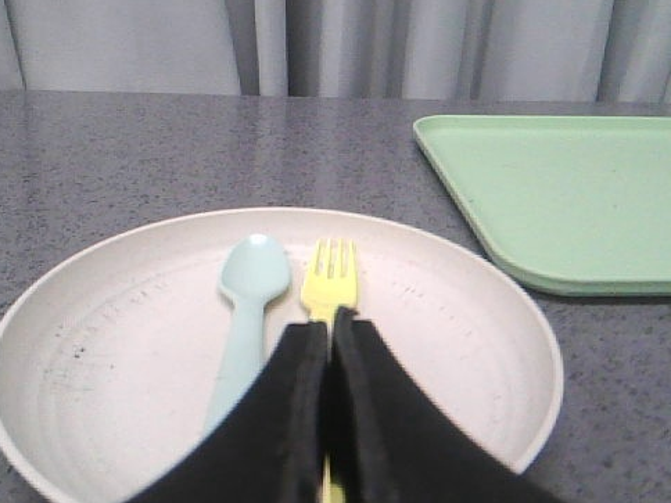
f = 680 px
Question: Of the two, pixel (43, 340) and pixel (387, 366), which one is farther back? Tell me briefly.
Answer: I'd go with pixel (43, 340).

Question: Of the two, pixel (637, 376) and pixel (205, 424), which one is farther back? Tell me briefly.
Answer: I'd go with pixel (637, 376).

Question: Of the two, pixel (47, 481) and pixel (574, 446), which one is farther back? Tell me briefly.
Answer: I'd go with pixel (574, 446).

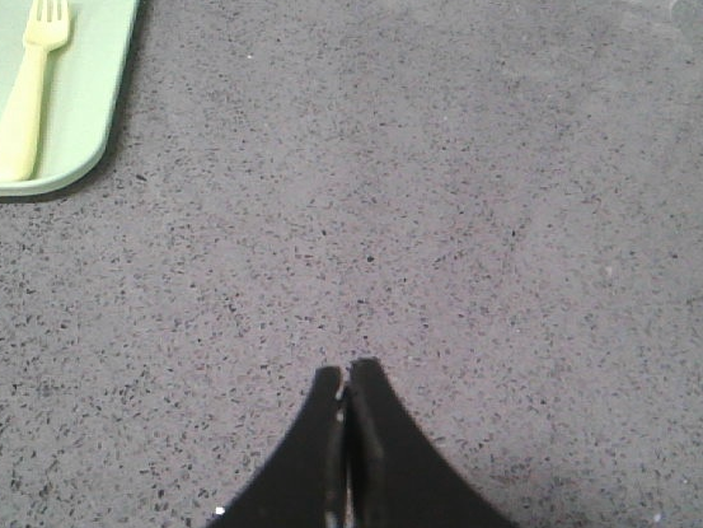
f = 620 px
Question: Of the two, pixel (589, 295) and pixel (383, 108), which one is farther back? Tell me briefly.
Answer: I'd go with pixel (383, 108).

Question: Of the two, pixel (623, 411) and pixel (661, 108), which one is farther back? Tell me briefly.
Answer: I'd go with pixel (661, 108).

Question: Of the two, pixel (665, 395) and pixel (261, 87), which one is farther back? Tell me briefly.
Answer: I'd go with pixel (261, 87).

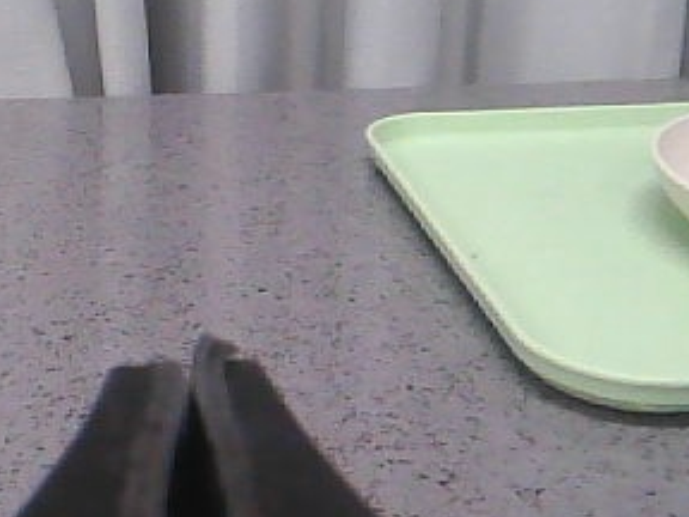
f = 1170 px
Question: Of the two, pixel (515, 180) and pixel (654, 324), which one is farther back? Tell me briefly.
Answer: I'd go with pixel (515, 180).

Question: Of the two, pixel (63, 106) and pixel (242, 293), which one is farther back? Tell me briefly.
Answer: I'd go with pixel (63, 106).

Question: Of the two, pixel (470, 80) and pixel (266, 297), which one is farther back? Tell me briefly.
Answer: I'd go with pixel (470, 80).

